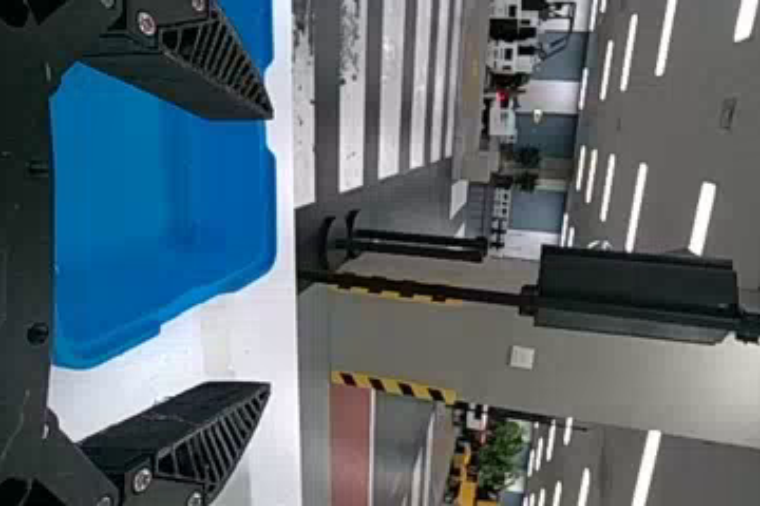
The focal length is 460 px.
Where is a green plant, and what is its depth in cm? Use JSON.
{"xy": [497, 475], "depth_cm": 1020.1}
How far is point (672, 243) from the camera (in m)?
4.753
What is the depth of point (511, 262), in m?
3.139
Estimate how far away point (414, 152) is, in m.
4.365
